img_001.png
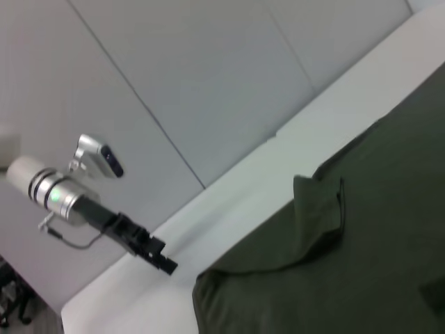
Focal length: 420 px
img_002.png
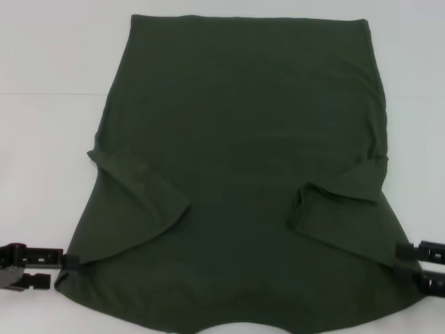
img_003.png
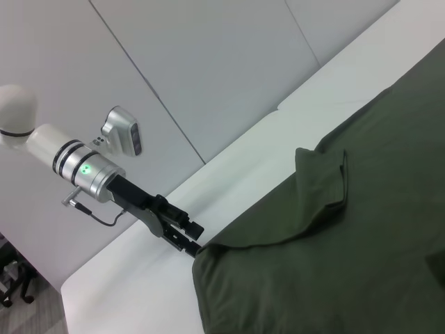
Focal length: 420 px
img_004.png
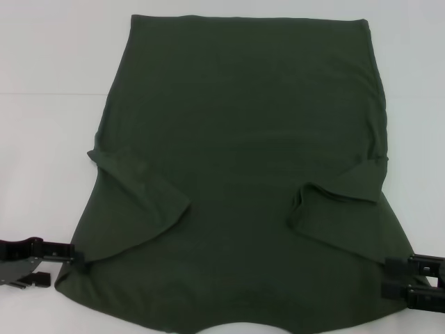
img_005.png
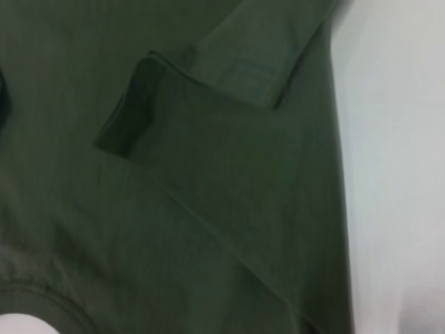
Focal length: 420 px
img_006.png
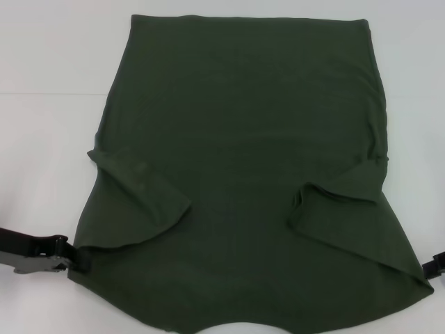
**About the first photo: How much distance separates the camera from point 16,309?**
3.246 meters.

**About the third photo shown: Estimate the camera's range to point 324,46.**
1.062 meters.

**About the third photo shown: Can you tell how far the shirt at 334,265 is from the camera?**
0.410 meters.

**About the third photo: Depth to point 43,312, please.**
2.723 meters.

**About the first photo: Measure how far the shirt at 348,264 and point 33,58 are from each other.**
0.698 meters.

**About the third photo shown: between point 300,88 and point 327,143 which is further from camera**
Point 300,88.

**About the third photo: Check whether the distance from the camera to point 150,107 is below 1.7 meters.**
Yes.

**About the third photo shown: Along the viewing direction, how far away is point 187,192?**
0.868 meters.

